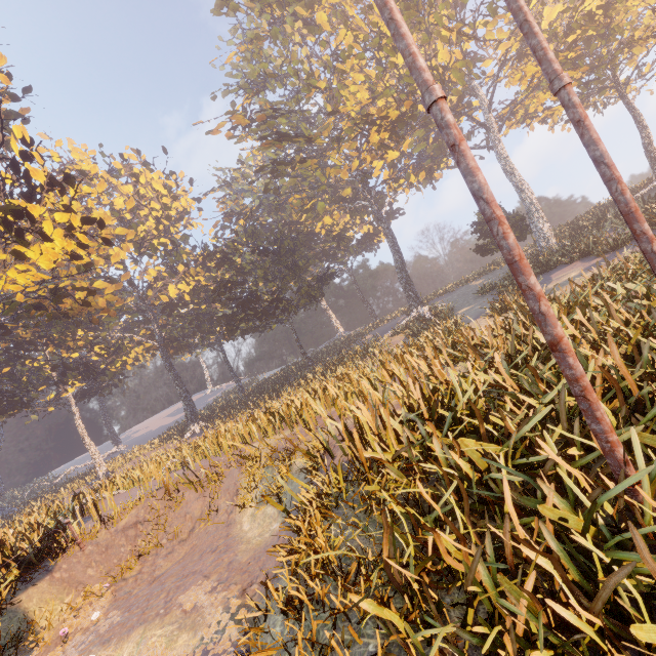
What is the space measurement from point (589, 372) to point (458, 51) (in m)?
28.4

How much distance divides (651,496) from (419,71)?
4313 millimetres

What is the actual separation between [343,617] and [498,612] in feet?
5.21

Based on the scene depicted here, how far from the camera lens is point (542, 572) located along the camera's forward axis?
9.59 feet

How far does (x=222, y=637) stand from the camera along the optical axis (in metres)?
5.61

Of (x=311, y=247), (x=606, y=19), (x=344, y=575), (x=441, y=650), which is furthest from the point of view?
(x=311, y=247)

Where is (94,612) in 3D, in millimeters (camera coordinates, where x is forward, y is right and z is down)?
(7461, -5304, 6470)

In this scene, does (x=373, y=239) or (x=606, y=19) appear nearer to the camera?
(x=606, y=19)

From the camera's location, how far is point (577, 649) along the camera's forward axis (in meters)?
2.33

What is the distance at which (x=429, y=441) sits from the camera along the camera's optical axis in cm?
479

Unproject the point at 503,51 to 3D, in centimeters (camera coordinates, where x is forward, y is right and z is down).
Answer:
(3097, 1660, -2608)

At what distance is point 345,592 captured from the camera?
12.0ft

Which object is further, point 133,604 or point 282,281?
point 282,281

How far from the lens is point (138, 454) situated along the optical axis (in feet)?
138

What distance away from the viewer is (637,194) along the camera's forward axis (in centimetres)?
2728

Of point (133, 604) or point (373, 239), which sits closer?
point (133, 604)

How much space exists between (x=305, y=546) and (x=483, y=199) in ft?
14.7

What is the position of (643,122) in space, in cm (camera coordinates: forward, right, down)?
(2683, 2578, -1681)

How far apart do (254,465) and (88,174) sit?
139 feet

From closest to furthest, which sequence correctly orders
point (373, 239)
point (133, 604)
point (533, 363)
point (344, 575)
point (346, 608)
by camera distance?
point (346, 608) → point (344, 575) → point (533, 363) → point (133, 604) → point (373, 239)

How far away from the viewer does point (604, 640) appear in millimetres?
2336

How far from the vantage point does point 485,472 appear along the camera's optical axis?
3.94 meters

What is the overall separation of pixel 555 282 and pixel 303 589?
64.5ft
